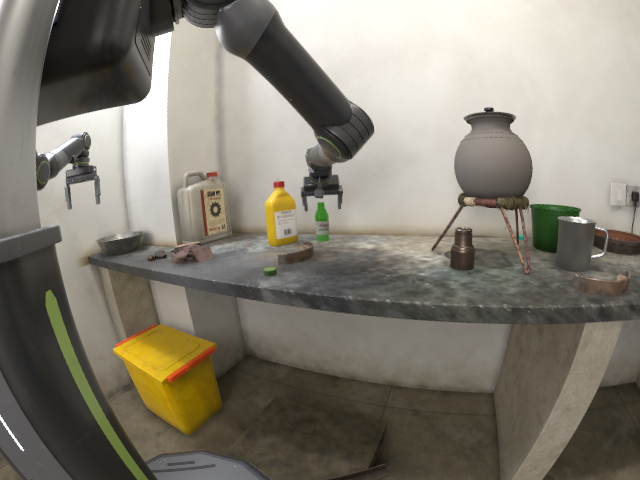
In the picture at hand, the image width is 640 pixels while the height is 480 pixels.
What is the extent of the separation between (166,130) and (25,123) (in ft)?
3.326

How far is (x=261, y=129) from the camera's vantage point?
1189 millimetres

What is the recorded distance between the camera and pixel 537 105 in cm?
72.7

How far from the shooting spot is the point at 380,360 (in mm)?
1188

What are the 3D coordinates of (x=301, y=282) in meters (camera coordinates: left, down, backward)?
(0.040, 0.092, -0.609)

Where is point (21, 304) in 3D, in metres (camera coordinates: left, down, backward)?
(0.212, 0.046, -0.117)

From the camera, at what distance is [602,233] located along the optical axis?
2.224 feet

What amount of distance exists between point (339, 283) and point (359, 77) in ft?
2.717

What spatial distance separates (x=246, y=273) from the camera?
694 mm

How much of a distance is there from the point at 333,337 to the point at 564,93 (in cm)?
142.7

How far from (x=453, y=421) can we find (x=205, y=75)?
1.904 m

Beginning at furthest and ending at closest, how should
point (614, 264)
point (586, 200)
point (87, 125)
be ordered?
point (87, 125) → point (586, 200) → point (614, 264)

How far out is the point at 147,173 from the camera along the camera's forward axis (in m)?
1.094

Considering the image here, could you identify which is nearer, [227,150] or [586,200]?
[586,200]

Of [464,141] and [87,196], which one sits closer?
[464,141]

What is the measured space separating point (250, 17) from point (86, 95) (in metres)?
0.253

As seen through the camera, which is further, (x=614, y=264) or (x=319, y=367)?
(x=319, y=367)

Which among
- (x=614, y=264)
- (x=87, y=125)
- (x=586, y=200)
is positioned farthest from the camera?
(x=87, y=125)

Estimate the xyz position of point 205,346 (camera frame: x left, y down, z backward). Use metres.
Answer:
(0.457, 0.425, -1.014)

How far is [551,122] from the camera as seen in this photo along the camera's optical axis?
0.719 meters

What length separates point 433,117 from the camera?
90.3cm

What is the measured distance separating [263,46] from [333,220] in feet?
2.727

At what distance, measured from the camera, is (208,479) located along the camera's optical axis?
492 mm
